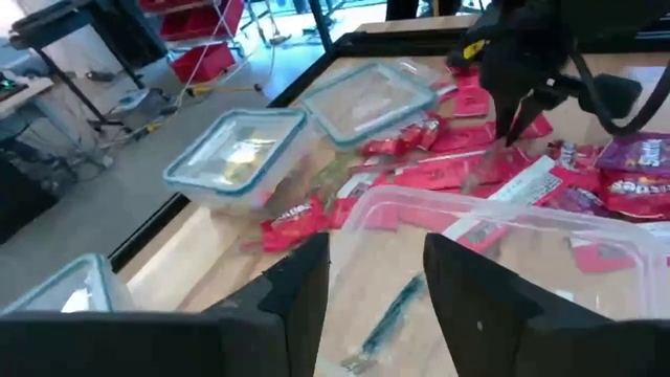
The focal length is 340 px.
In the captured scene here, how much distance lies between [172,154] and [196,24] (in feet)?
4.979

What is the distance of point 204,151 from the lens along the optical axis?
0.501 meters

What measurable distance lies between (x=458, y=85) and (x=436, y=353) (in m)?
0.424

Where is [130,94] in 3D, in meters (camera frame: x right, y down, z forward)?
(-2.037, -0.949, 3.294)

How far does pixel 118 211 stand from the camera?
2168 mm

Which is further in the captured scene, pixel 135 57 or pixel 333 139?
pixel 135 57

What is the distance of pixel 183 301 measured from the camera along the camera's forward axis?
404 millimetres

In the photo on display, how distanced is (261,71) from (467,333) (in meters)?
3.234

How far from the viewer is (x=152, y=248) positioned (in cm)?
48.8

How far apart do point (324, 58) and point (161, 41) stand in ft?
11.322

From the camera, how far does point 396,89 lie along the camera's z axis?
57.8 cm

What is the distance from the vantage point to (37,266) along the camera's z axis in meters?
1.998

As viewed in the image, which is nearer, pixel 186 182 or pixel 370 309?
pixel 370 309

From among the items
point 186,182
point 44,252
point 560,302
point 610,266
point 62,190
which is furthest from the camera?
point 62,190

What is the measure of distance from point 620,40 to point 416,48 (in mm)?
320

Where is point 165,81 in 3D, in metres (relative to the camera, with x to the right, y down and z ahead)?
(-1.812, -1.162, 3.543)

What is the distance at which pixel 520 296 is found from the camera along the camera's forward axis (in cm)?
6.4

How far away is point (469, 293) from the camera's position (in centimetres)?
7.4

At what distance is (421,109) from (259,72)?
9.202ft

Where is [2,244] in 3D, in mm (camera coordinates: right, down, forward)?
(-2288, 361, 2292)

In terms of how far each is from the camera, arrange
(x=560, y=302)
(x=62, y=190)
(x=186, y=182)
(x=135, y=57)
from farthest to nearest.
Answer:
(x=135, y=57) > (x=62, y=190) > (x=186, y=182) > (x=560, y=302)

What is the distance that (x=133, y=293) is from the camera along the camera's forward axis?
436mm

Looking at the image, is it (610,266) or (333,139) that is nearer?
(610,266)
